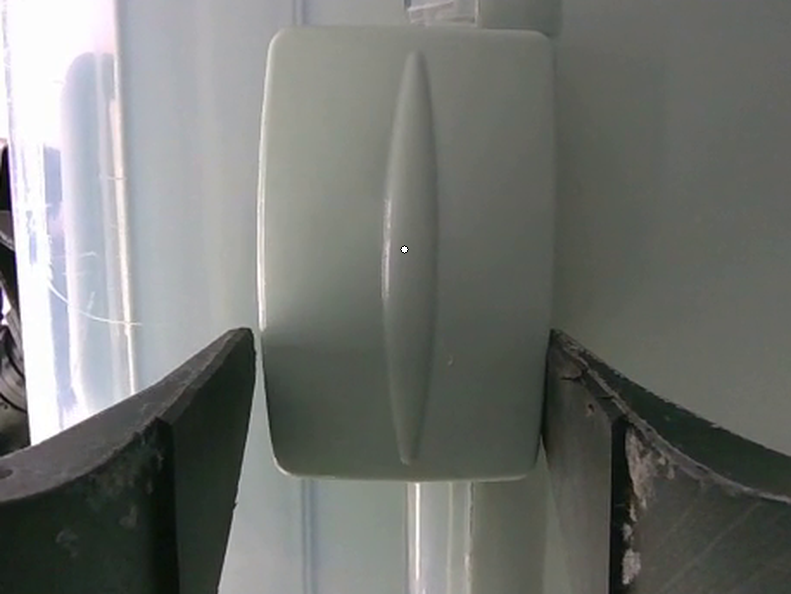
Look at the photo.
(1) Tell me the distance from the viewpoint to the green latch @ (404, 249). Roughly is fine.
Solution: 13 cm
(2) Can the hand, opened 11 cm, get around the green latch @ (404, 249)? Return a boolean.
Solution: true
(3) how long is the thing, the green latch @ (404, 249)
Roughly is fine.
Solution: 9 cm
